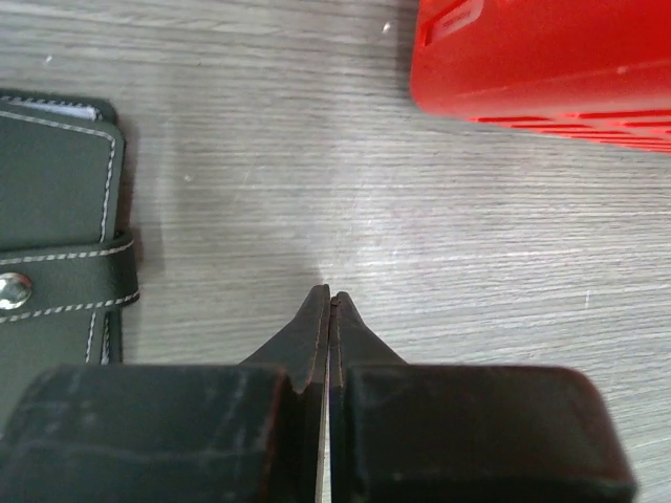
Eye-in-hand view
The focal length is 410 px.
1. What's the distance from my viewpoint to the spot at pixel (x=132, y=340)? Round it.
15 centimeters
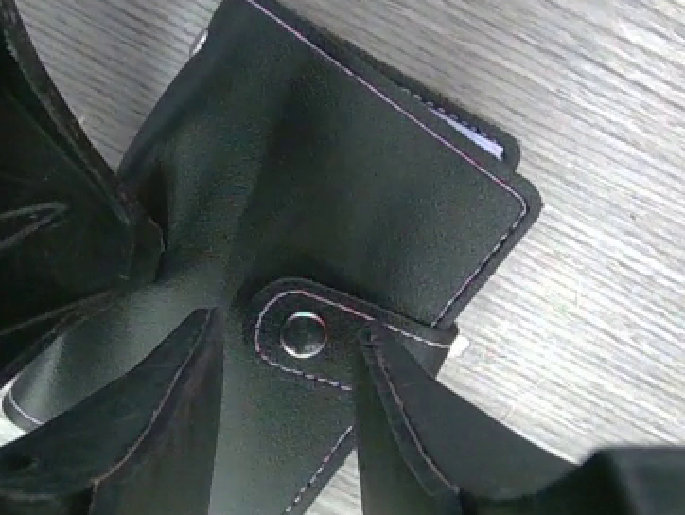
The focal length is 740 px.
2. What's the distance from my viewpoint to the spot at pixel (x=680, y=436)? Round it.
18 centimeters
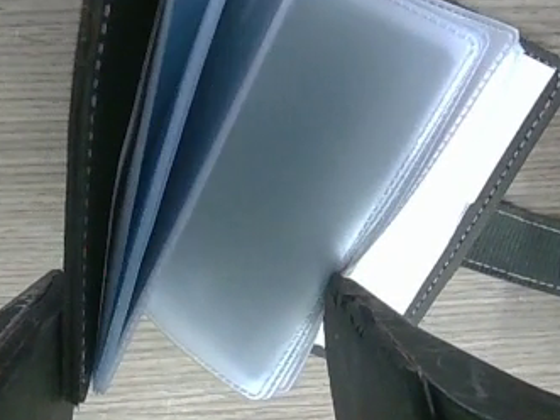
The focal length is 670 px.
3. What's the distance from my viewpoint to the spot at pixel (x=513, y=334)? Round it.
22 centimeters
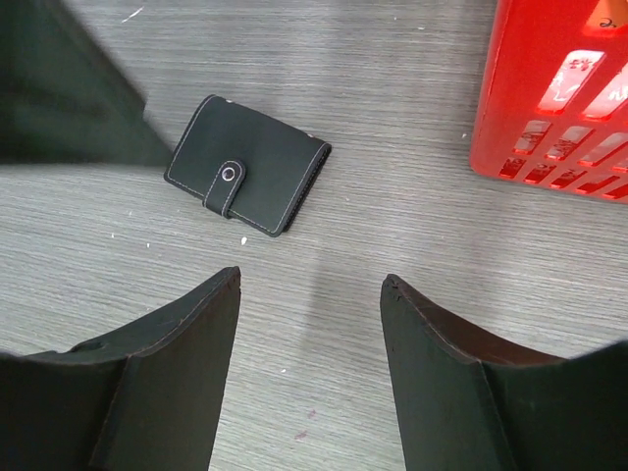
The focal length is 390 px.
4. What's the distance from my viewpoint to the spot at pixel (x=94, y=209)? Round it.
32 centimeters
